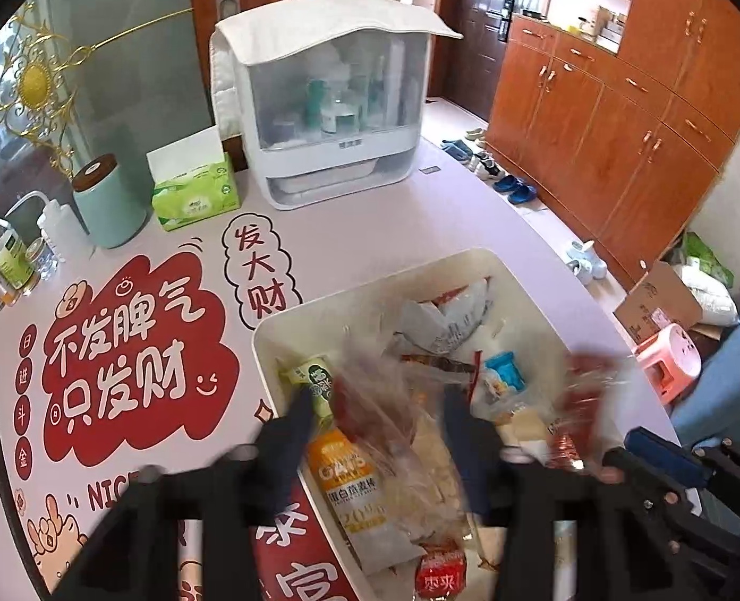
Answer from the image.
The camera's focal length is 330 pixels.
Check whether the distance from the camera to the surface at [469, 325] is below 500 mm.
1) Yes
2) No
1
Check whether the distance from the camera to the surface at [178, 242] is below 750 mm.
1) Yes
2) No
1
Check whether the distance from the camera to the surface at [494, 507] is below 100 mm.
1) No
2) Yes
2
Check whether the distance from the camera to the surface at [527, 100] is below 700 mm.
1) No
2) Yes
1
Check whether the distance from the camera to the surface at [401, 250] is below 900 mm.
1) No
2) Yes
2
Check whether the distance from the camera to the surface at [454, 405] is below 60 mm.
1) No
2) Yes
1
